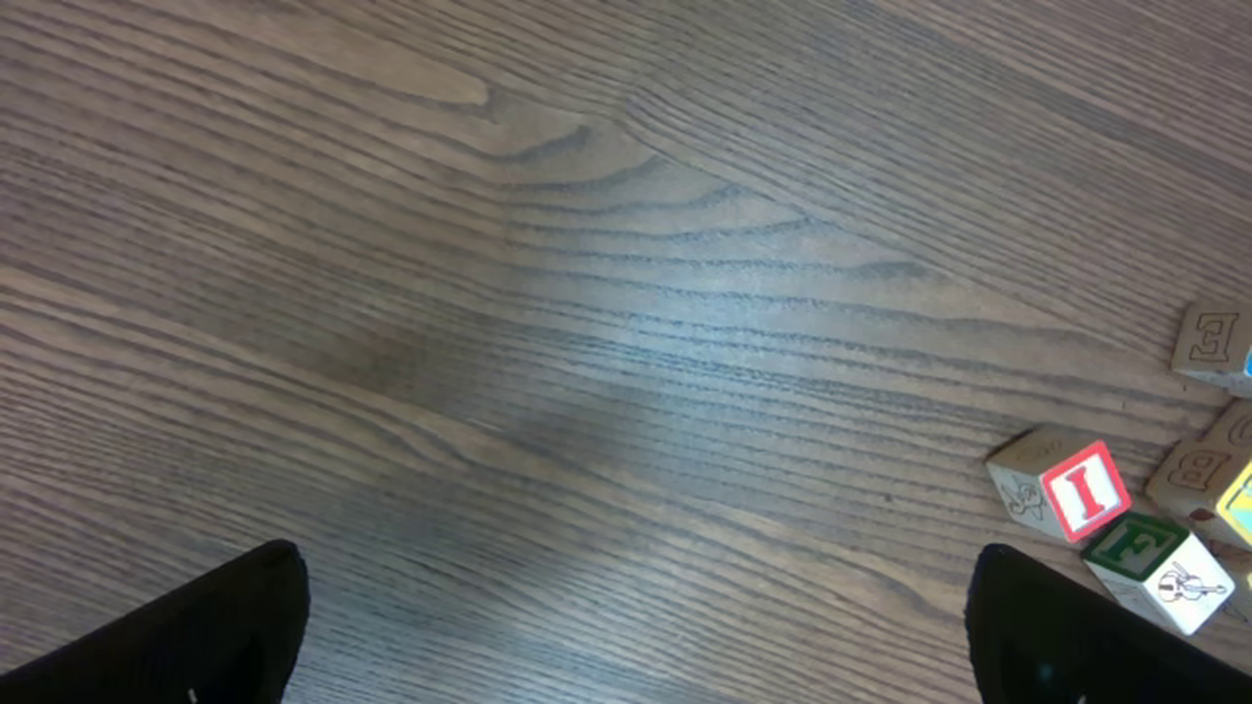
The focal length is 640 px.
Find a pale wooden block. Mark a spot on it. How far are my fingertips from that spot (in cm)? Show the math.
Where the fingertips would meet: at (621, 578), depth ≈ 9.5 cm
Pale wooden block: at (1053, 470), depth ≈ 23.5 cm
Ahead = object depth - fingertip depth = 23.5 - 9.5 = 14.0 cm
Right of the fingertips ≈ 16.0 cm
Down from the fingertips ≈ 1.0 cm
Straight-line distance = sqrt(ahead^2 + right^2 + down^2) = sqrt(14.0^2 + 16.0^2 + 1.0^2) = 21.3 cm
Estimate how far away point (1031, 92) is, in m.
0.264
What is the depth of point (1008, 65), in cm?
26.2
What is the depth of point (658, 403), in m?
0.248
